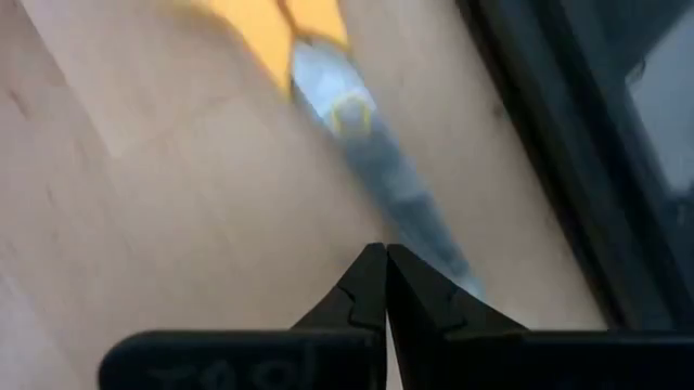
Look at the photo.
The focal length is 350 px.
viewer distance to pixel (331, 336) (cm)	3.5
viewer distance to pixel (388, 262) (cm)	9.0
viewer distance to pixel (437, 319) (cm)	6.2
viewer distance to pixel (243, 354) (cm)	3.5
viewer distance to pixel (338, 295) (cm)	7.1
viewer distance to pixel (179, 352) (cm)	3.5
